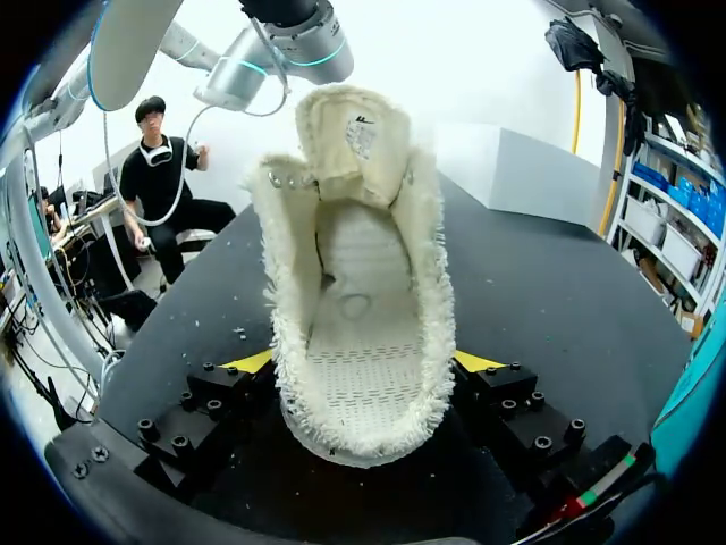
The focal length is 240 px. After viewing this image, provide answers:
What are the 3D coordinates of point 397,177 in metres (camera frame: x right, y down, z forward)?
(0.023, -0.059, 0.145)

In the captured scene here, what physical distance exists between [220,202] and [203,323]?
1352 mm

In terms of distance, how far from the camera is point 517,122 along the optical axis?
116.0cm

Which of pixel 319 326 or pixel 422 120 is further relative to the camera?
pixel 422 120

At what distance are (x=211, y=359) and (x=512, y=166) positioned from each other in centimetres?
44.4

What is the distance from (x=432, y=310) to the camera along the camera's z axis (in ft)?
0.286

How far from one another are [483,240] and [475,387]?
0.225 meters

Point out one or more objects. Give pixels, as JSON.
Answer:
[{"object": "shoe", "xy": [357, 285]}]

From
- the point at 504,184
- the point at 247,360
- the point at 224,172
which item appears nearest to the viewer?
the point at 247,360

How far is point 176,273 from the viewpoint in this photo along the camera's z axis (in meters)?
1.002

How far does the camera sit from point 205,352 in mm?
120

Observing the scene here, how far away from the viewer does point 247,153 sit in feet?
4.334

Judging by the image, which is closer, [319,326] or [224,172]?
[319,326]

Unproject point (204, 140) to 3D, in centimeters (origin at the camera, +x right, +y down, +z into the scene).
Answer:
(-109.7, -89.6, 122.0)

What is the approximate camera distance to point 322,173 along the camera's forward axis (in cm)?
16.3

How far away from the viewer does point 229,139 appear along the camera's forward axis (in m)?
1.247

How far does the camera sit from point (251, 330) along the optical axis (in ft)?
0.455

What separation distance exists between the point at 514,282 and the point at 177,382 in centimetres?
27.0
